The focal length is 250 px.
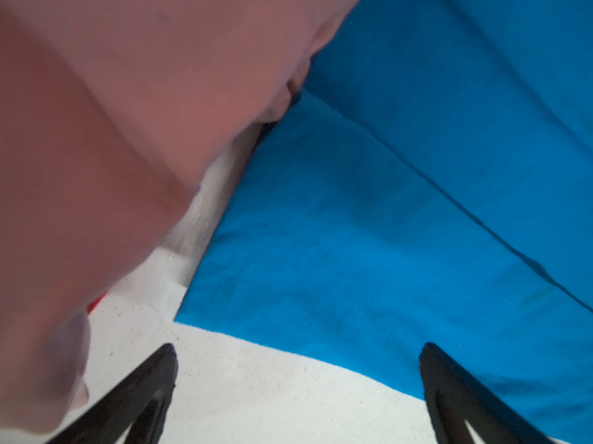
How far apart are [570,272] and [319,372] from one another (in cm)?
16.5

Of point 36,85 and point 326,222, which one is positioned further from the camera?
point 326,222

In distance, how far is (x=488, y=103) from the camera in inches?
4.20

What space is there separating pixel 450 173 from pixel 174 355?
14.2 cm

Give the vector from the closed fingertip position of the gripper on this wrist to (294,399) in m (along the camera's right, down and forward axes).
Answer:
(-0.001, 0.066, 0.080)

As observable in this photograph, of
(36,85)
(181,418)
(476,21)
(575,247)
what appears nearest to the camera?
(36,85)

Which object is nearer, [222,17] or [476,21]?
[222,17]

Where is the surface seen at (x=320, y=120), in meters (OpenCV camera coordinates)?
(0.010, -0.040, 0.104)

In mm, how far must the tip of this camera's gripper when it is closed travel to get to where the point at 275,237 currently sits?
51

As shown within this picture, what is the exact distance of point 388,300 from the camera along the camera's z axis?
0.469 ft

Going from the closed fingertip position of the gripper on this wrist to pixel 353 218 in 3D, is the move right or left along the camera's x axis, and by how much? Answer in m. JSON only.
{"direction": "right", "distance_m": 0.029}

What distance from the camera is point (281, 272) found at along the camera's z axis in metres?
0.127

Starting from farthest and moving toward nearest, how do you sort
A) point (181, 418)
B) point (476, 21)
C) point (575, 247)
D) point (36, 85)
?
1. point (181, 418)
2. point (575, 247)
3. point (476, 21)
4. point (36, 85)

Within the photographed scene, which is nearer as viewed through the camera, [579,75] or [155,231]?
[155,231]

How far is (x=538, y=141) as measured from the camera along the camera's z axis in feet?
0.378

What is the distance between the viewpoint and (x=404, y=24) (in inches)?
3.68

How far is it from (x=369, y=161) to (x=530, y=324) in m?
0.158

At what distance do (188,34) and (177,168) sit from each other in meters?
0.029

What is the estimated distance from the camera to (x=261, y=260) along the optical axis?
0.402 feet

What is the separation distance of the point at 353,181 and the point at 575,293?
169mm

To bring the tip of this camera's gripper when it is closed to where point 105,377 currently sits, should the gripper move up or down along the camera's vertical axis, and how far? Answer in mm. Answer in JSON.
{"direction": "down", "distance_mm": 37}

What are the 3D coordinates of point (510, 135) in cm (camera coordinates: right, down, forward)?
(9.8, -3.7, 11.3)

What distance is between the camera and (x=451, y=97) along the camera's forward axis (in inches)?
4.13

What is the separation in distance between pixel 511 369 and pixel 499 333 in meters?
0.046

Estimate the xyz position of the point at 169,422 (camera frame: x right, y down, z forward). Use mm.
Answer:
(-86, 126, 169)

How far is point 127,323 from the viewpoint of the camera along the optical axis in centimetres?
13.6

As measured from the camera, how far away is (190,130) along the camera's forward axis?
2.45 inches
